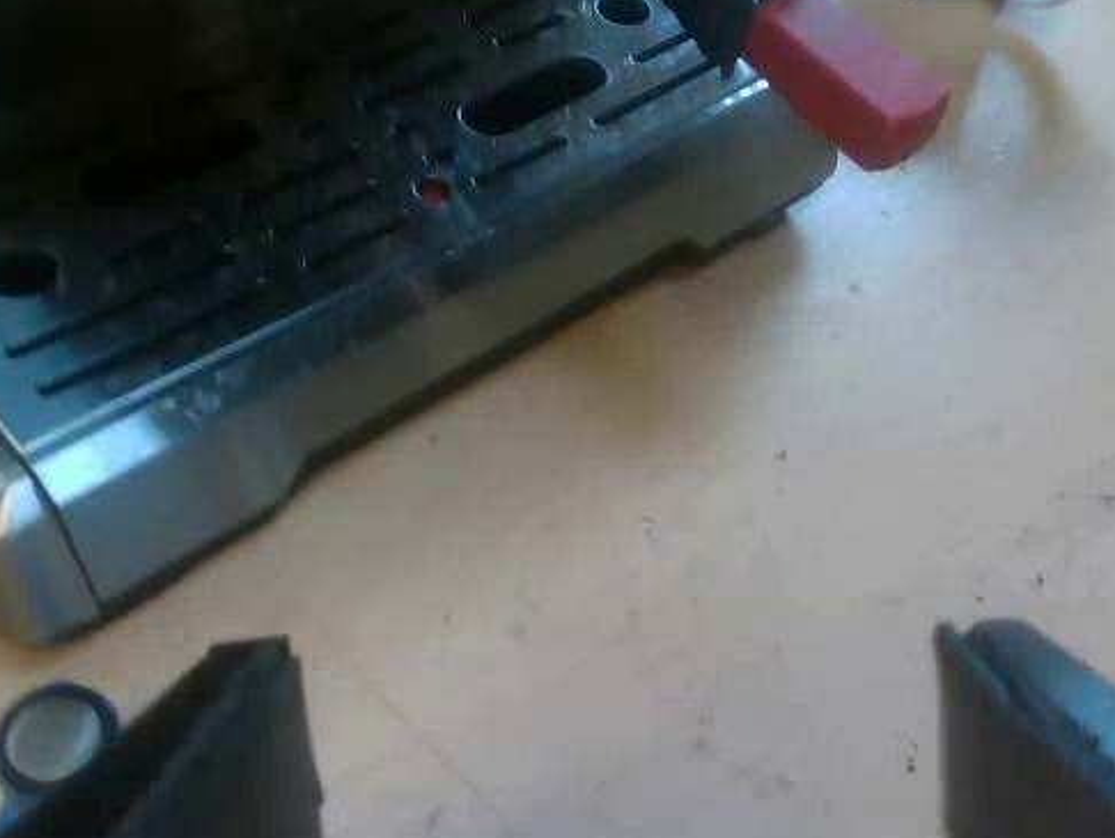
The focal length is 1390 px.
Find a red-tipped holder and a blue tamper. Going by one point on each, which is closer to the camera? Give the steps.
Red-tipped holder: at (845, 74), depth ≈ 31.4 cm
Blue tamper: at (53, 740), depth ≈ 27.7 cm
Comparison: 27.7 < 31.4
Answer: blue tamper
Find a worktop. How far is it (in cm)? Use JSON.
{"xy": [799, 515], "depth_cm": 42.5}
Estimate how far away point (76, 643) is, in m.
0.369
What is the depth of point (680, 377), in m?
0.454
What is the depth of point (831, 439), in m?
0.446
